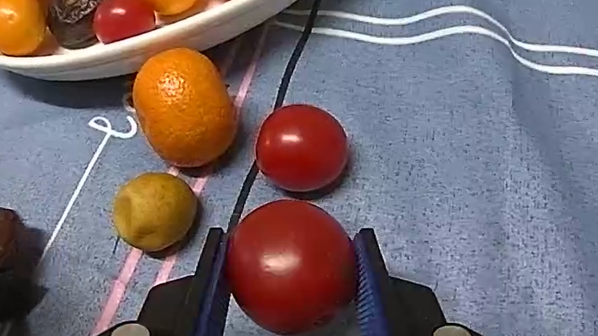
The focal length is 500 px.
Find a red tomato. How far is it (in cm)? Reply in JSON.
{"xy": [290, 267], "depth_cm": 10.3}
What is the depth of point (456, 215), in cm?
15.6
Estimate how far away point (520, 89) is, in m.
0.181
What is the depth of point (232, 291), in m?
0.109
